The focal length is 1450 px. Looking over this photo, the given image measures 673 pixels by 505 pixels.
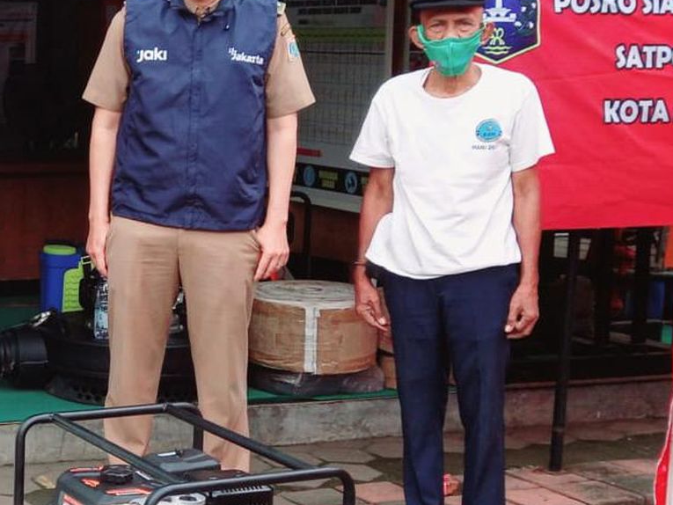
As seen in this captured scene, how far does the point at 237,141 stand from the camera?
15.1 feet

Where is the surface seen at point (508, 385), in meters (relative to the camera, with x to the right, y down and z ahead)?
(0.81, 0.63, 6.87)

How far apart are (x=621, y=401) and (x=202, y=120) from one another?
136 inches

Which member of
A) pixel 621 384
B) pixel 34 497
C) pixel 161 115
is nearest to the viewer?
pixel 161 115

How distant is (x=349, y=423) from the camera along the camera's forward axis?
258 inches

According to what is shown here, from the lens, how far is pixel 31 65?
8778 millimetres

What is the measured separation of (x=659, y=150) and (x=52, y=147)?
4.20 metres

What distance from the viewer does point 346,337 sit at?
6.50 m

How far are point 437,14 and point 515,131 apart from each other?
0.45 metres

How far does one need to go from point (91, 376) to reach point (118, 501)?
3168 mm

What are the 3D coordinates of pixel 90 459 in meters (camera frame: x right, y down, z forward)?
(-1.02, 0.86, 5.97)

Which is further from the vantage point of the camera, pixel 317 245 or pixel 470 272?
pixel 317 245

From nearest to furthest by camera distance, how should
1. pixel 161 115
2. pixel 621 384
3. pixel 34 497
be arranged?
pixel 161 115, pixel 34 497, pixel 621 384

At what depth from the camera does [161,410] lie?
3662mm

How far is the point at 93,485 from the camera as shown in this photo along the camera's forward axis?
3.25 metres

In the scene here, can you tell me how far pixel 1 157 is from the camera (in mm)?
8690

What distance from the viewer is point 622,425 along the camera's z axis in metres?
7.18

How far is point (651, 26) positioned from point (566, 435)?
79.6 inches

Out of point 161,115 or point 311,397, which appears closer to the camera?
point 161,115

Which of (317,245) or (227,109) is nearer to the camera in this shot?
(227,109)

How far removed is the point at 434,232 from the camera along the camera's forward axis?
470cm

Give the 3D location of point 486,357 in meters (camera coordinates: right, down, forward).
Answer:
(0.49, 0.34, 4.75)

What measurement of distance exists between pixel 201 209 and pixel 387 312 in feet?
3.30
